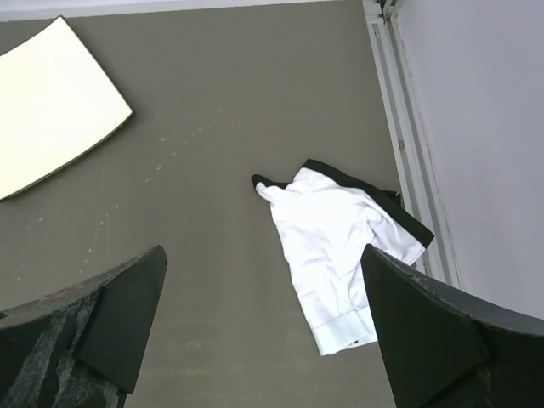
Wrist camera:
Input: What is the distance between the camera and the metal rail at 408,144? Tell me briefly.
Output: I'd say 46.5 centimeters.
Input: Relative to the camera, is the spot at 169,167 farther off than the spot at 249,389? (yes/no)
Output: Yes
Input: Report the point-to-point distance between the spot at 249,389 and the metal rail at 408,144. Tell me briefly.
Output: It comes to 37.6 centimeters.
